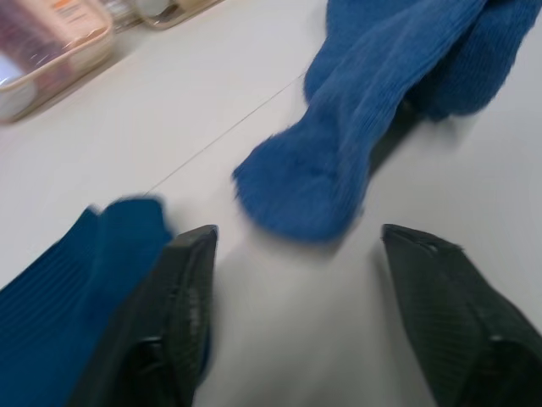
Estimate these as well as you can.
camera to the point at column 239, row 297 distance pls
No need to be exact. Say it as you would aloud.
Five inches
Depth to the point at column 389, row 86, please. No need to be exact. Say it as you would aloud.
Four inches
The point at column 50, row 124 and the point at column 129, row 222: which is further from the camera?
The point at column 50, row 124
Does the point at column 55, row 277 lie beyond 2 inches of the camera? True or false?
True
